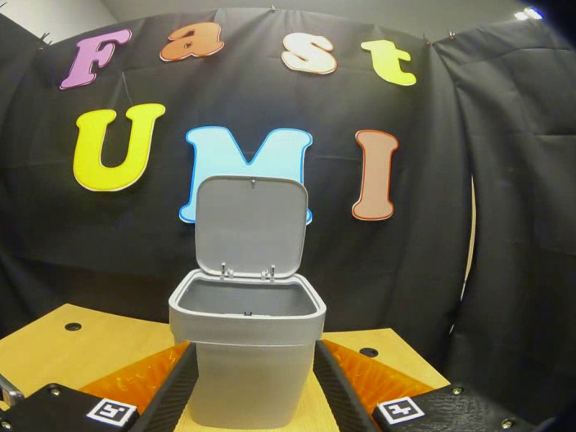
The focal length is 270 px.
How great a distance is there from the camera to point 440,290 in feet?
2.42

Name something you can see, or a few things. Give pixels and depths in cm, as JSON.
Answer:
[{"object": "open bin", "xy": [247, 345], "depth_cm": 27.0}]

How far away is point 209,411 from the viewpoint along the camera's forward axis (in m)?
0.28

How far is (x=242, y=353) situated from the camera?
0.888ft

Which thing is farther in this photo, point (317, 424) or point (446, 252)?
point (446, 252)

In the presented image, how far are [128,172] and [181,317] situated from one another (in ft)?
1.80

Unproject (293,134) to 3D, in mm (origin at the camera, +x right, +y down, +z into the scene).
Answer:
(19, -252, 679)

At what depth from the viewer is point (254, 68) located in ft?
2.22

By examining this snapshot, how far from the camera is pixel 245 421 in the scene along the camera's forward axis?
0.951 feet

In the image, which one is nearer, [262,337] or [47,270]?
[262,337]

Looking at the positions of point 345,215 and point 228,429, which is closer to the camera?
point 228,429

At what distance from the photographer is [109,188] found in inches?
23.78

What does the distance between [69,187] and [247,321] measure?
2.420 feet

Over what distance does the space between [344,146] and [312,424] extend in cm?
75.5

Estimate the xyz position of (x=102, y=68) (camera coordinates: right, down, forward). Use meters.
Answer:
(-0.619, -0.622, 0.596)

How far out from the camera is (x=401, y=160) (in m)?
0.74

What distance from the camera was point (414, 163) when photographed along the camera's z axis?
0.74 meters

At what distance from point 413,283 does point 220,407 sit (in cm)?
69.1
